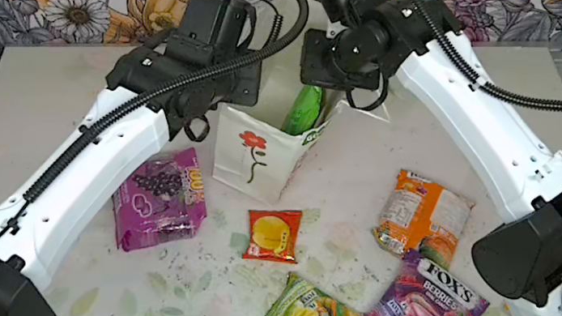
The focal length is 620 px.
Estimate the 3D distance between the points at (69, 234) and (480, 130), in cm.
36.8
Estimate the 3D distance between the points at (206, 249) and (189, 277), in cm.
5.1
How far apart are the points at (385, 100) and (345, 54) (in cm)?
6.8
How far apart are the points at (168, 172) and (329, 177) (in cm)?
26.7
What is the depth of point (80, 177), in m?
0.499
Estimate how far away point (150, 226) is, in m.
0.915
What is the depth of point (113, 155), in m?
0.519
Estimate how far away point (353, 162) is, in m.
1.060
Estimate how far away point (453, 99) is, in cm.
57.0
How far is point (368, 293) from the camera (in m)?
0.919
